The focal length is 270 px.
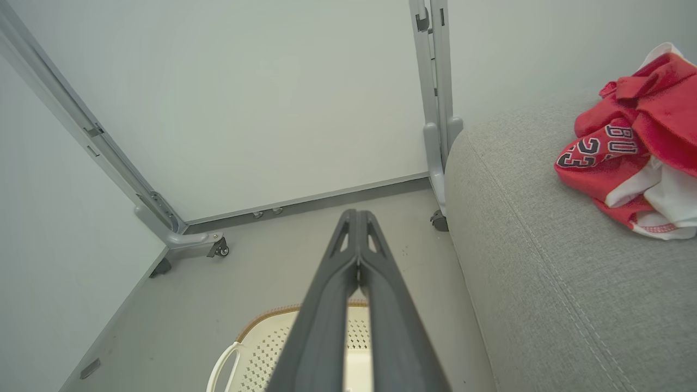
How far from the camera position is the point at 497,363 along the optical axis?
326mm

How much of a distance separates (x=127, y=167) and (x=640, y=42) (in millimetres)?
1489

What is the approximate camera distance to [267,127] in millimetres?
783

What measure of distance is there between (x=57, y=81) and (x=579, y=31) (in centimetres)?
135.6

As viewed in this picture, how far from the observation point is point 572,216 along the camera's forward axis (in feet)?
0.84

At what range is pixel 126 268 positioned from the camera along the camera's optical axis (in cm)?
77.5

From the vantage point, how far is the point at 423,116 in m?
0.74

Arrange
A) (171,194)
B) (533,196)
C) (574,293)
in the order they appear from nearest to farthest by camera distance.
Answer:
(574,293), (533,196), (171,194)

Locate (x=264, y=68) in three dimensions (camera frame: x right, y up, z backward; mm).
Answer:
(-214, 327, -687)

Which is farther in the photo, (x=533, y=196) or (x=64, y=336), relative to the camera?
(x=64, y=336)

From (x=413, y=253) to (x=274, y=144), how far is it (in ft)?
1.68

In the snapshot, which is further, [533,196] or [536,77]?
[536,77]

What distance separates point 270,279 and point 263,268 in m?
0.06

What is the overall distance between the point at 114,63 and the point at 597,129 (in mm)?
1015

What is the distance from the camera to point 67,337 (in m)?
0.61

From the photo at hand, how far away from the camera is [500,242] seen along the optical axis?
30.8 cm

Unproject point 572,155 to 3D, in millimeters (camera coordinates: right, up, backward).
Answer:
(224, 39, -259)

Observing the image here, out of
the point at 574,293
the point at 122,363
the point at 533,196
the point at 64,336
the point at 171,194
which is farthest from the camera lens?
the point at 171,194

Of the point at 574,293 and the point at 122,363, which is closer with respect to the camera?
the point at 574,293

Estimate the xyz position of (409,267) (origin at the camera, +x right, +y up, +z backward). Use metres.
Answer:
(0.156, -0.183, -0.670)

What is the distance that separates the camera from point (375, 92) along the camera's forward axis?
0.71m

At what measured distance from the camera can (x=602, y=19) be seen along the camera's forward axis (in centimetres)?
57.5

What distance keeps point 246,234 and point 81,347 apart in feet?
1.70
